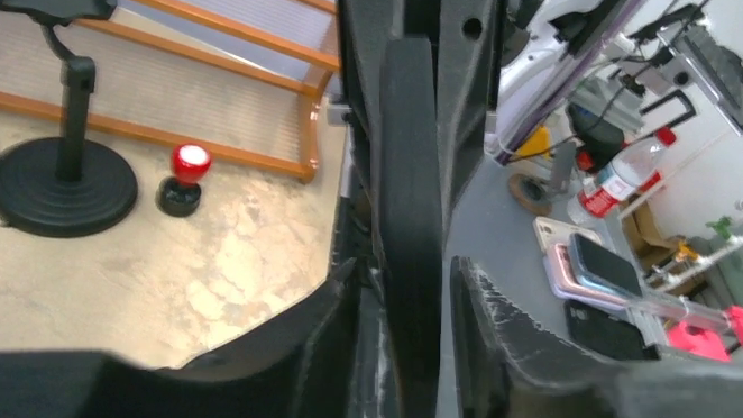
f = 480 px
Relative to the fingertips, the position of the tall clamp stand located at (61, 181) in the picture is higher.
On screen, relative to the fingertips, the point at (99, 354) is lower.
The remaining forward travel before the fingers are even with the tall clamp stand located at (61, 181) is 0.213m.
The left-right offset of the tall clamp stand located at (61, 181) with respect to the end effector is 0.336m left.
